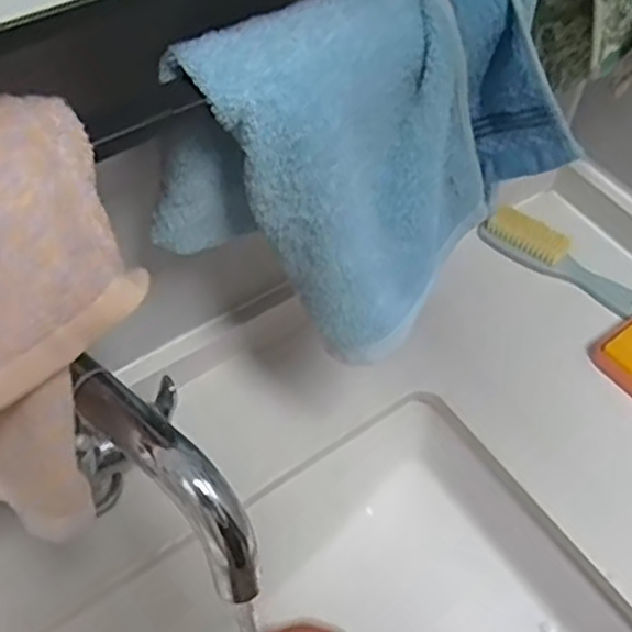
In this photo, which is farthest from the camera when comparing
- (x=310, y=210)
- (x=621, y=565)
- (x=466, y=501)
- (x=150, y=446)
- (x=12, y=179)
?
(x=466, y=501)

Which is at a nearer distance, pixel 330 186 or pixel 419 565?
pixel 330 186

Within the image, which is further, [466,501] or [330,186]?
[466,501]

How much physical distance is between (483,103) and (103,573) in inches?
16.58

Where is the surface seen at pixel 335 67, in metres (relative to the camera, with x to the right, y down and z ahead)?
(0.009, -0.106, 0.330)

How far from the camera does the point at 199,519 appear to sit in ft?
1.046

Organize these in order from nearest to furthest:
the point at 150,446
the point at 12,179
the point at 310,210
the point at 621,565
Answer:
the point at 12,179 < the point at 150,446 < the point at 310,210 < the point at 621,565

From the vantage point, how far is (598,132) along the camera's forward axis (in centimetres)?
71.7

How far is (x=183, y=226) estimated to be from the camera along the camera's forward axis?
16.20 inches

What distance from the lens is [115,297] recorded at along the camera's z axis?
0.284 metres

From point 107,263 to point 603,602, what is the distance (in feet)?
1.478

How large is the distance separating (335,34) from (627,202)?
18.18 inches

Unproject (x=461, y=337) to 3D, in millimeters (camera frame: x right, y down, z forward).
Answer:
(121, 18, 637)

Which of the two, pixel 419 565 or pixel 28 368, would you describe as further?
pixel 419 565

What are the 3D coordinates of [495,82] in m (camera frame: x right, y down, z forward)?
(0.094, -0.122, 0.404)

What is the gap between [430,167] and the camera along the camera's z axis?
0.386 meters

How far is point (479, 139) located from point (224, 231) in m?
0.152

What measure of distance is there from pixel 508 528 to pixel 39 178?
47.2 centimetres

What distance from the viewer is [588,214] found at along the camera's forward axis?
0.733 m

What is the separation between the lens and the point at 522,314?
2.170ft

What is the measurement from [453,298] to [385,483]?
174 millimetres

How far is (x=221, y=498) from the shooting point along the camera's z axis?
1.057 feet

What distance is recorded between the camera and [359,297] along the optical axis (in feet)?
1.323
